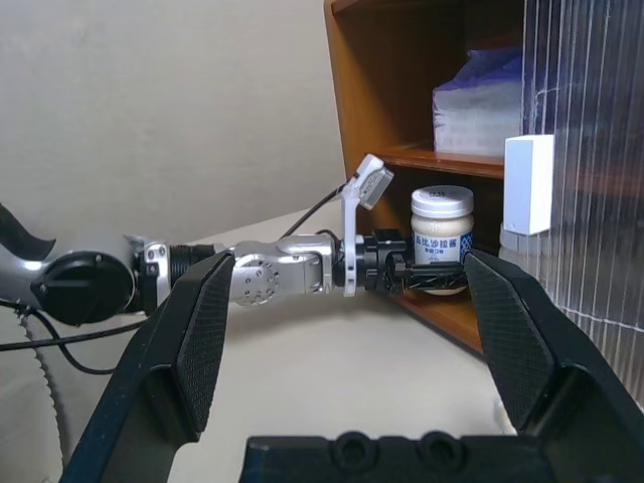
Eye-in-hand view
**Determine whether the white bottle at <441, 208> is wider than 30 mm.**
yep

